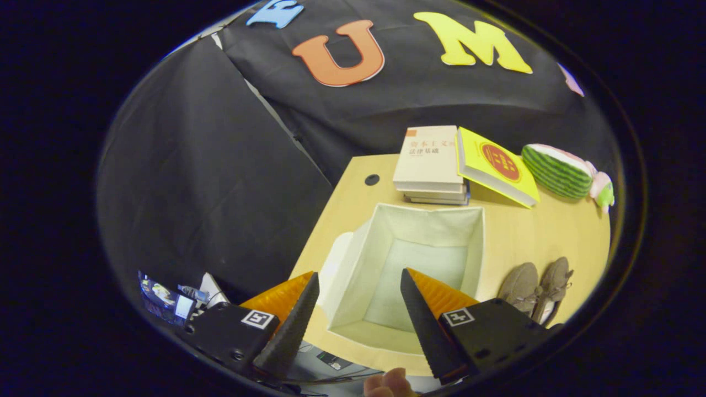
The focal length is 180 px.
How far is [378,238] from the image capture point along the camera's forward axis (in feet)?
1.110

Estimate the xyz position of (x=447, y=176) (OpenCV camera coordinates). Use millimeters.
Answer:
(192, -74, 357)

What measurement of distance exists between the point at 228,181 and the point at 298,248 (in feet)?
1.838

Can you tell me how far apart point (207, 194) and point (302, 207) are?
1.569 feet

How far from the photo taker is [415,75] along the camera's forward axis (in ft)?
1.311

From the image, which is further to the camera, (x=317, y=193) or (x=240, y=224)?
(x=317, y=193)

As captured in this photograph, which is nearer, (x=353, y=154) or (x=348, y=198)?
(x=348, y=198)

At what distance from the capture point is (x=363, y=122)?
62.0 cm

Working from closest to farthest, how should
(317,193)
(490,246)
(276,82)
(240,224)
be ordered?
(490,246) → (276,82) → (240,224) → (317,193)

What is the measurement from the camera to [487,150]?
0.347 m

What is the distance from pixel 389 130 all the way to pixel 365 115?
11.2 cm

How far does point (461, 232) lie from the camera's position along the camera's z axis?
299 millimetres

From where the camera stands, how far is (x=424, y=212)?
283 mm

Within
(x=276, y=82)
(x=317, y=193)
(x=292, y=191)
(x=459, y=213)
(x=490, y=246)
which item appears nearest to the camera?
(x=459, y=213)

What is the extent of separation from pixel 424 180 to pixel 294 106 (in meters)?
0.635

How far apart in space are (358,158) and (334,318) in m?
0.689

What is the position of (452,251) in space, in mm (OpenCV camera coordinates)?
(212, 118, 363)

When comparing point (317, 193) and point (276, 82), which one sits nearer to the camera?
point (276, 82)

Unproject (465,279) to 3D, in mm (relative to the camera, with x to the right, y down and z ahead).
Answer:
(207, 165, 284)

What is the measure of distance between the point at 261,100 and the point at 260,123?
142 millimetres

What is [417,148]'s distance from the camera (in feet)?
1.491

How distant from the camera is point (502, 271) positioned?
0.277m

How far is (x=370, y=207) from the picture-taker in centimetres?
55.0
